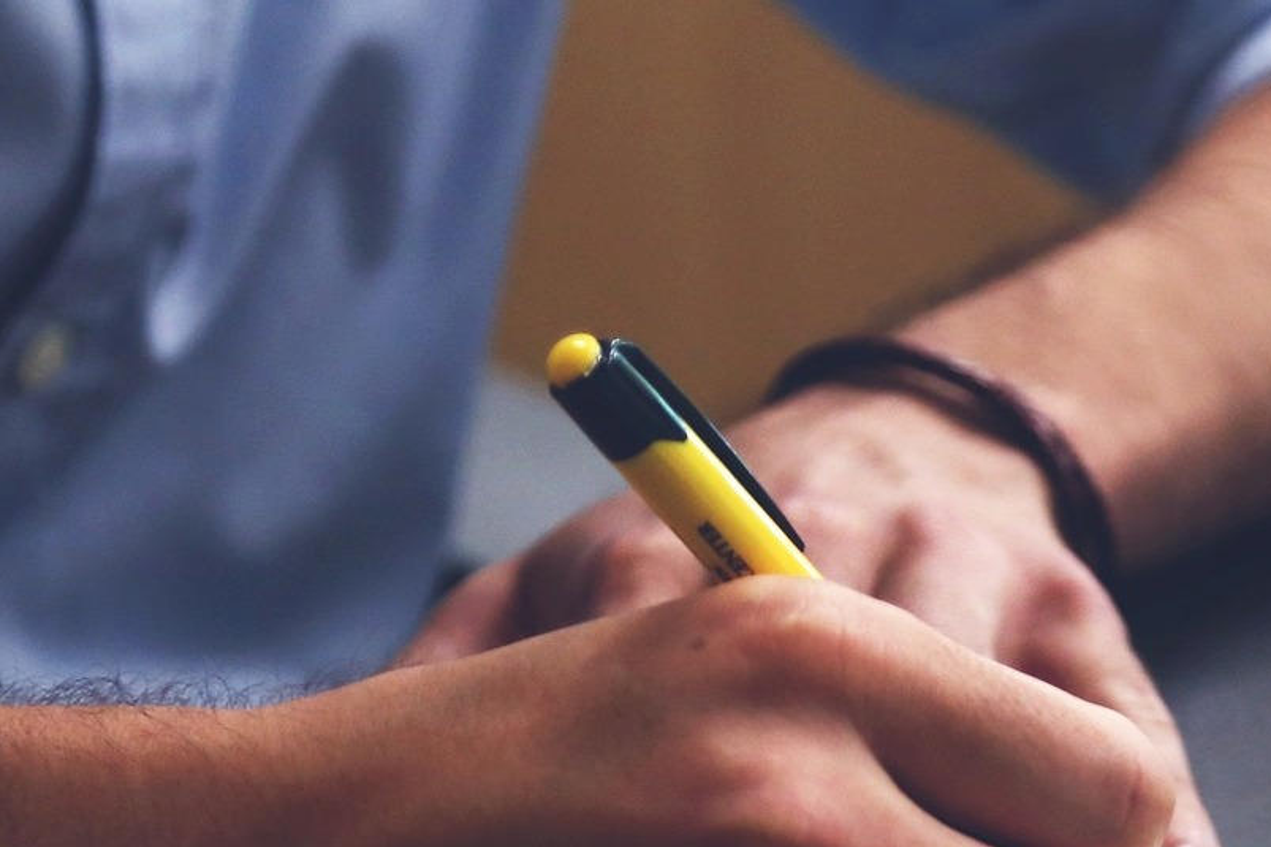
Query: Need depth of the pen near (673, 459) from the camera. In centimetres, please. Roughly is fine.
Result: approx. 59 cm
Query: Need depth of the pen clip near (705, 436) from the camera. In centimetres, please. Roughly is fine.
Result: approx. 60 cm
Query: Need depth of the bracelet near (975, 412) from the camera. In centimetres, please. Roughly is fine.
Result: approx. 79 cm
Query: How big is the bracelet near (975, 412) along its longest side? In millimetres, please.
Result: approx. 74 mm
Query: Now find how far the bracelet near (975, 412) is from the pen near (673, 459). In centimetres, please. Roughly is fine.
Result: approx. 21 cm
